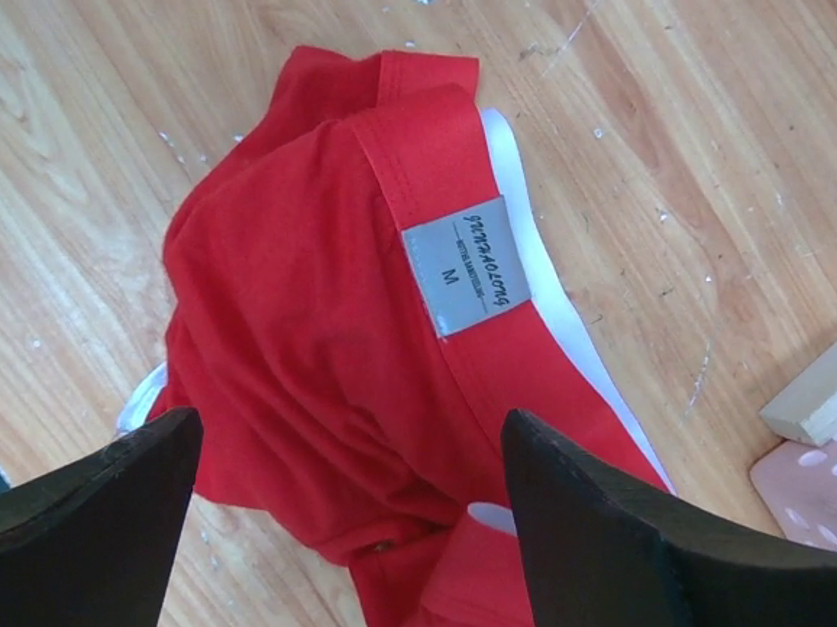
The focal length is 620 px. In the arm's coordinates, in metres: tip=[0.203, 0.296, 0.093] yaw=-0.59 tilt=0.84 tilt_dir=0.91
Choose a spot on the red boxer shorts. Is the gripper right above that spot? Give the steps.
Red boxer shorts: pixel (352, 377)
Where the gripper would land: (347, 407)
Offset right in the image ≈ 0.002 m
Offset up in the image ≈ 0.010 m
Image right, in the arm's axes = (cos(yaw), sin(yaw)) = (cos(-0.59), sin(-0.59)) = (0.831, -0.556)
Image up, in the arm's axes = (-sin(yaw), cos(yaw)) = (0.556, 0.831)
Move = offset right * image right + offset up * image up = 0.002 * (0.831, -0.556) + 0.010 * (0.556, 0.831) = (0.007, 0.007) m
New position = tip + move = (0.203, 0.296) + (0.007, 0.007) = (0.210, 0.303) m
Length of the move = sqrt(0.007^2 + 0.007^2) = 0.010 m
Lined up (within 0.02 m)? 0.010 < 0.02, so yes
